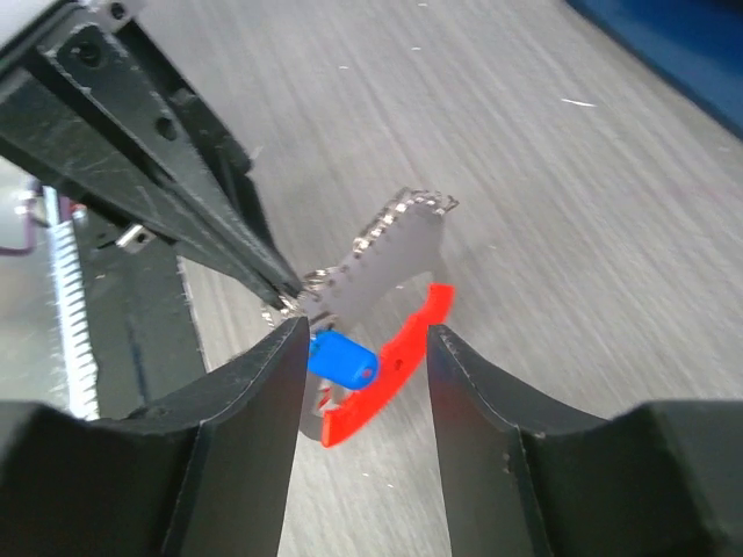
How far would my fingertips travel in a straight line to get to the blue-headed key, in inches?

2.4 inches

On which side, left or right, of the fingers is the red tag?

Right

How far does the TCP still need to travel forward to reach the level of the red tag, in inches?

1.4 inches

